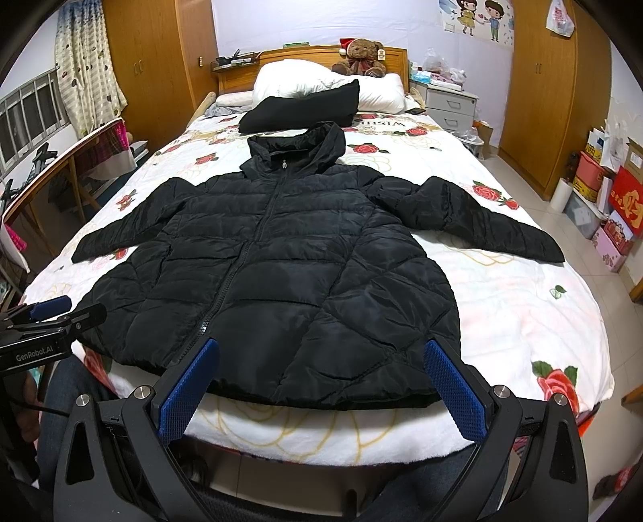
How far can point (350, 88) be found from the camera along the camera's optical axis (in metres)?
0.877

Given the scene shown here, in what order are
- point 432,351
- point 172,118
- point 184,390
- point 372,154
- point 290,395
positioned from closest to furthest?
point 184,390
point 432,351
point 290,395
point 372,154
point 172,118

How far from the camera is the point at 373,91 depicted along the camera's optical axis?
1.030m

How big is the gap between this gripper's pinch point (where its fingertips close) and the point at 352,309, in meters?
0.100

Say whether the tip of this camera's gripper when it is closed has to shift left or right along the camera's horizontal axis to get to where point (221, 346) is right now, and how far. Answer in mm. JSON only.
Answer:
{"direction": "left", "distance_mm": 89}

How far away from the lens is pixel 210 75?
130.3cm

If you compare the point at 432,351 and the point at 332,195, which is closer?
the point at 432,351

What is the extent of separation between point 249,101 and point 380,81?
0.836 metres

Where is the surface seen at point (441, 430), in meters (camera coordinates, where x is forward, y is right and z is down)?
(0.162, 0.105, 0.140)

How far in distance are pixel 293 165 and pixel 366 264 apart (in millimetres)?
367

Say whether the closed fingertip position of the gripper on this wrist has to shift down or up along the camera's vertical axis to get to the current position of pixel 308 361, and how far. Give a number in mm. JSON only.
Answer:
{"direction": "down", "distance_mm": 37}

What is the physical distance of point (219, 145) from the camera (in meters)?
0.902

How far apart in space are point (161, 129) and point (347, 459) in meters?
2.016

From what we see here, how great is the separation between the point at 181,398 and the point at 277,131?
1081mm

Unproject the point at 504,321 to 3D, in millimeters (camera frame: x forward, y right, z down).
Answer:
(248, 238, 67)

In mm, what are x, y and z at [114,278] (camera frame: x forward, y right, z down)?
(271, -303, 13)

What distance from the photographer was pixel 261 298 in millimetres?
251

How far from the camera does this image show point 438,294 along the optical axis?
233mm

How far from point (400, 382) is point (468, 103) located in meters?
1.789

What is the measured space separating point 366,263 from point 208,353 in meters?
0.227

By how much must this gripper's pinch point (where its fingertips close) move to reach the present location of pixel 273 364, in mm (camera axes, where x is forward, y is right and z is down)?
(57, -38, 40)

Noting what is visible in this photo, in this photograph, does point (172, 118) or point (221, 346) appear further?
point (172, 118)

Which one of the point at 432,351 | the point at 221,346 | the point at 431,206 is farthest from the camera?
the point at 431,206

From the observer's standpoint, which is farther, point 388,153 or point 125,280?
point 388,153

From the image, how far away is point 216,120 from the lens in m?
1.259

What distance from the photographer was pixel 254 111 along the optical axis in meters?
0.951

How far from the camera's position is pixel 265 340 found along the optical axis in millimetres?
204
